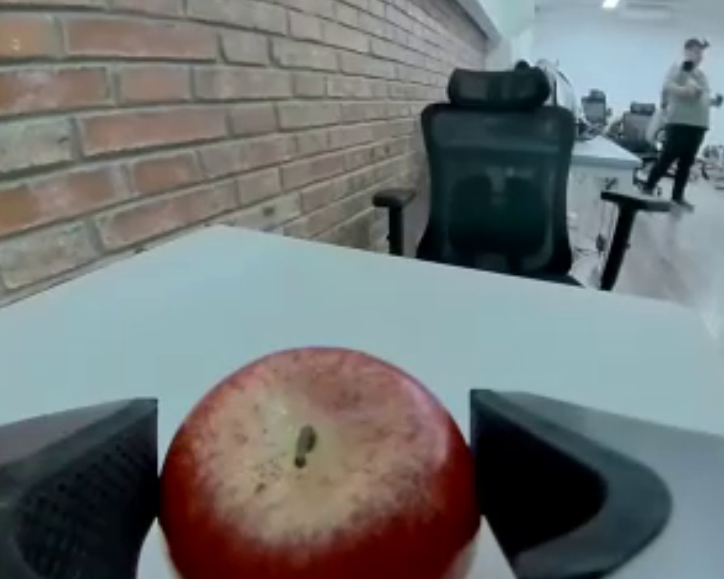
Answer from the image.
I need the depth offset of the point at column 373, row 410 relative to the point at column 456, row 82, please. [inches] about -41.9 inches
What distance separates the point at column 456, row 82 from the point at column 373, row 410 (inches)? about 52.8 inches
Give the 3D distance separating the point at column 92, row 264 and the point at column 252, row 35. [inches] about 17.3 inches
